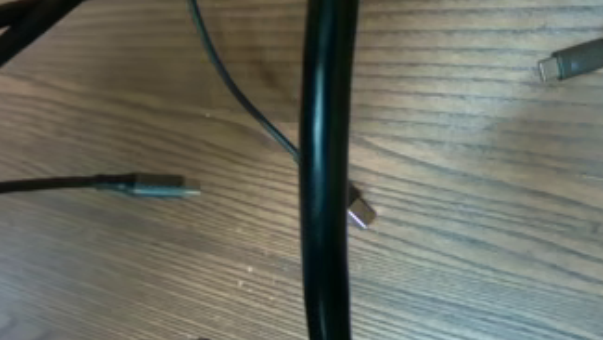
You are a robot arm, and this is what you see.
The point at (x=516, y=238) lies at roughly 273mm from the camera.
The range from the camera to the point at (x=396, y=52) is 286mm.
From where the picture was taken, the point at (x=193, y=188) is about 349mm away.
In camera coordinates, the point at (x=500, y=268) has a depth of 278mm.
